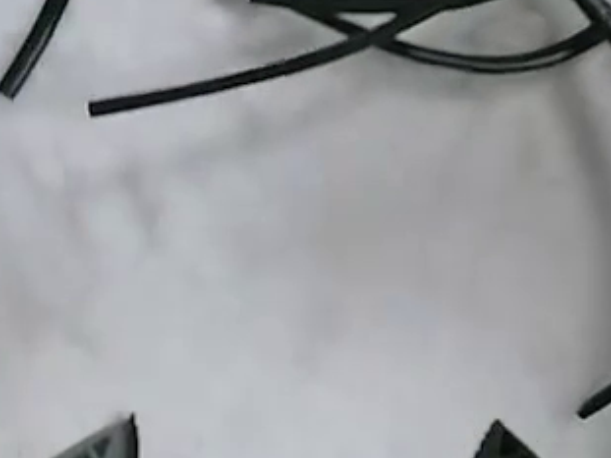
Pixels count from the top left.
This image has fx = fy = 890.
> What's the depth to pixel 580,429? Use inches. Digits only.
8.8
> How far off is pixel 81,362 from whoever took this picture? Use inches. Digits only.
8.8
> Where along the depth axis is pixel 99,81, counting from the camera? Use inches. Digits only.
8.6
